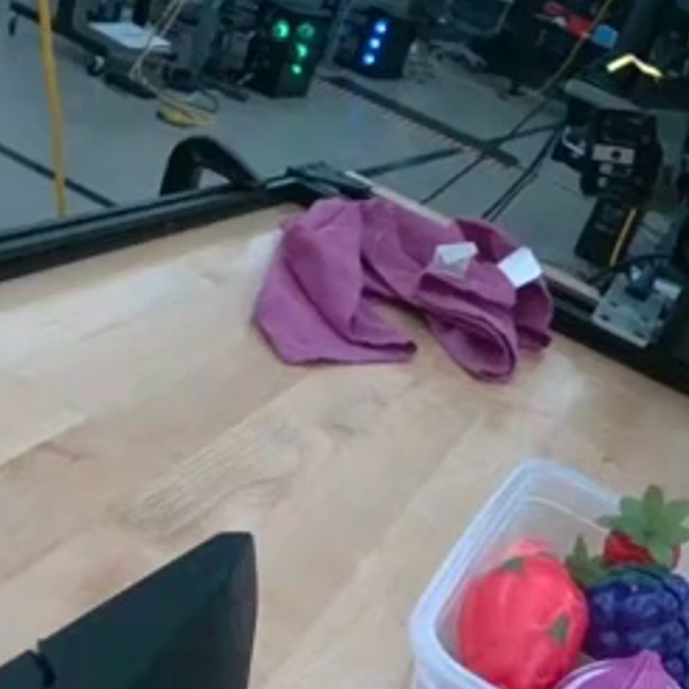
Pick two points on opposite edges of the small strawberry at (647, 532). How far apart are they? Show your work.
Real span: about 3.1 cm
Opposite edges: (645, 494), (650, 564)
Span in the image = sqrt((650 - 645)^2 + (564 - 494)^2) = 70 px
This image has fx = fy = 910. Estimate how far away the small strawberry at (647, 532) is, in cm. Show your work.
Distance = focal length * real span / span in the image = 910 * 3.1 / 70 = 40.3 cm
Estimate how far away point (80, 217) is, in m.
0.558
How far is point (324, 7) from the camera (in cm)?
473.6
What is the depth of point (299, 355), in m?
0.539
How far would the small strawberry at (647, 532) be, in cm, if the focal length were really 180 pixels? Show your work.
Distance = focal length * real span / span in the image = 180 * 3.1 / 70 = 8.0 cm
